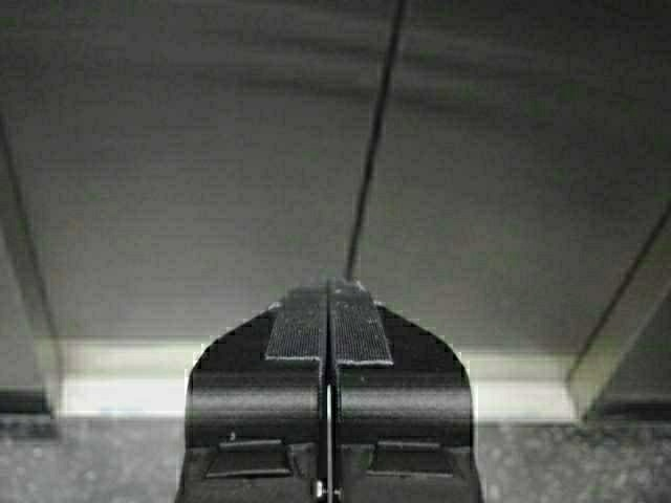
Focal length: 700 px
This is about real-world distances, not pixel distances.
how far apart the spot at pixel (x=486, y=83) and the spot at pixel (x=507, y=411) -> 62.3 cm
What's the depth of the spot at pixel (x=536, y=310) in this frame? -> 100.8 cm
Say the depth of the spot at pixel (x=507, y=411). -> 115.9 cm
Distance from camera: which is greater, the spot at pixel (x=76, y=53) or the spot at pixel (x=607, y=430)? -> the spot at pixel (x=607, y=430)
How far from the spot at pixel (x=570, y=79) is the spot at pixel (x=607, y=430)? -> 66.8 cm
Tell me how far into the scene the spot at pixel (x=486, y=83) sits, measured from the camera. -> 72.5 cm
